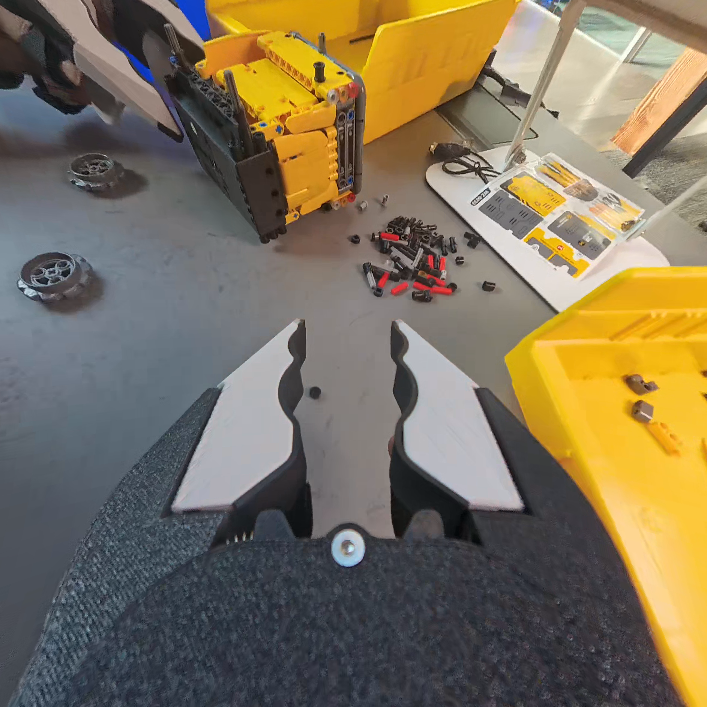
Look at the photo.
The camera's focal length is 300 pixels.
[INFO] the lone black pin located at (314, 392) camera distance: 0.192m
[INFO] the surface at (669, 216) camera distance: 0.347m
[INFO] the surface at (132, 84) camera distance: 0.196m
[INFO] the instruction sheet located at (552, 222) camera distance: 0.291m
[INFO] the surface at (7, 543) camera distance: 0.140m
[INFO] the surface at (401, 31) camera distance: 0.247m
